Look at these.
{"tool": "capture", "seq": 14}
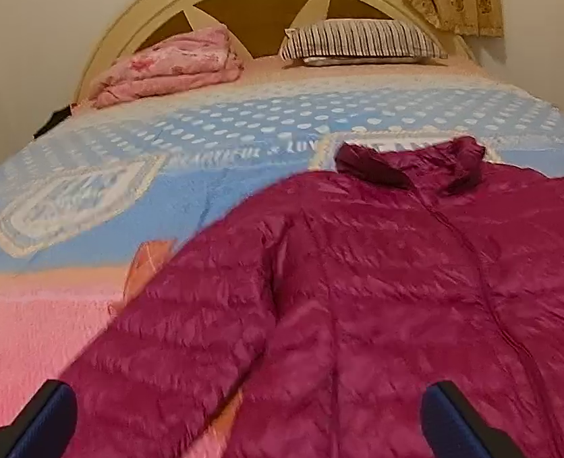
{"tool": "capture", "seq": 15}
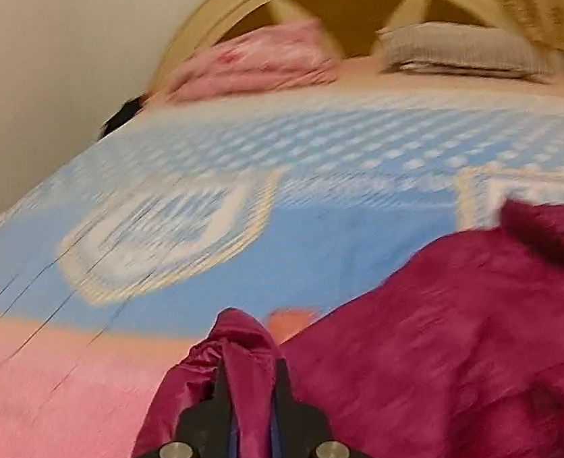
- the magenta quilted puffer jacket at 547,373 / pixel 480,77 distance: 50.8 inches
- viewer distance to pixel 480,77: 49.8 inches
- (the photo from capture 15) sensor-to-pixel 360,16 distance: 60.1 inches
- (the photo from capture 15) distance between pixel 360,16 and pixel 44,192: 53.0 inches
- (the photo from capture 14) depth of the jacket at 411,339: 11.3 inches
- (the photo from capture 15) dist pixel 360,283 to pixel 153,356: 8.6 inches
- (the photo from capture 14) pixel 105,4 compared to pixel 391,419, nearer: pixel 391,419
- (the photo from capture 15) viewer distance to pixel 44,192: 32.6 inches
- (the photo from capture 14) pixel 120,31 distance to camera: 66.9 inches
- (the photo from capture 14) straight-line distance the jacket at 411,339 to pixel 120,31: 75.8 inches
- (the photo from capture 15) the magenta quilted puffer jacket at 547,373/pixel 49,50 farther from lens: pixel 49,50
